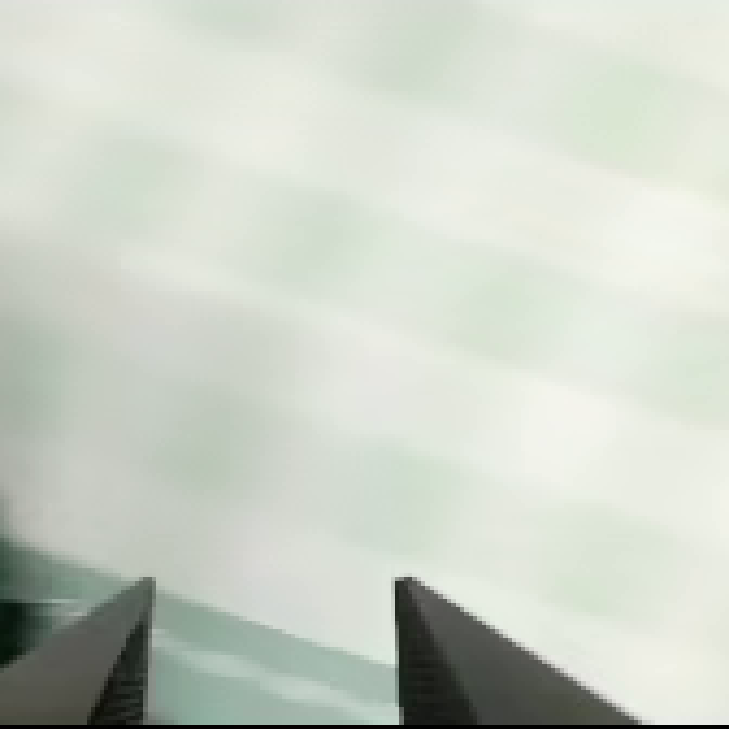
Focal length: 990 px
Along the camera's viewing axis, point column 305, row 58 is 37 centimetres out.
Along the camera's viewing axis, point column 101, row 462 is 37 centimetres out.
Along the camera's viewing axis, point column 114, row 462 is 37 centimetres out.
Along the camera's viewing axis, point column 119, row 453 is 37 centimetres out.
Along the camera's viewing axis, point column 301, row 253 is 37 centimetres out.
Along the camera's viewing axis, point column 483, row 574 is 36 centimetres out.
